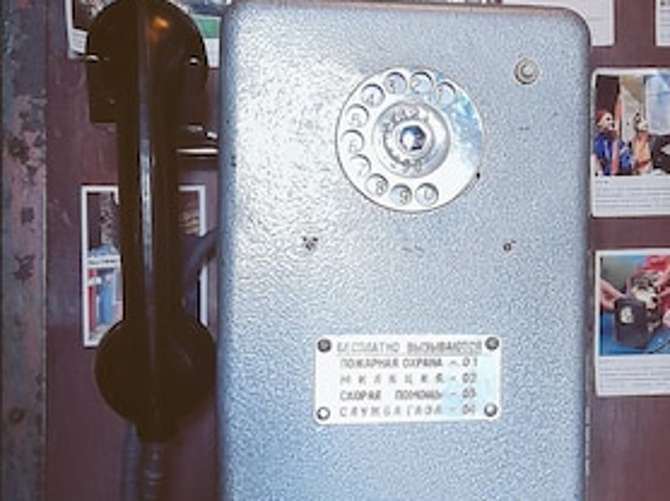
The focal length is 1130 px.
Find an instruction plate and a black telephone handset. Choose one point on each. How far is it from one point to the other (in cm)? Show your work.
Instruction plate: pixel (406, 379), depth ≈ 55.0 cm
Black telephone handset: pixel (150, 222), depth ≈ 58.0 cm
Difference in the image plane ≈ 15.3 cm
Depth difference = 58.0 − 55.0 = 3.0 cm
Total distance = √(difference in the image plane² + depth difference²) = √(15.3² + 3.0²) = 15.6 cm
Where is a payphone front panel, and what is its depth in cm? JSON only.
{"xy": [401, 278], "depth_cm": 55.0}
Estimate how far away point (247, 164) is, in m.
0.54
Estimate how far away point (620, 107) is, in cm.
73.8
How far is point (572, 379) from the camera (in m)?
0.56
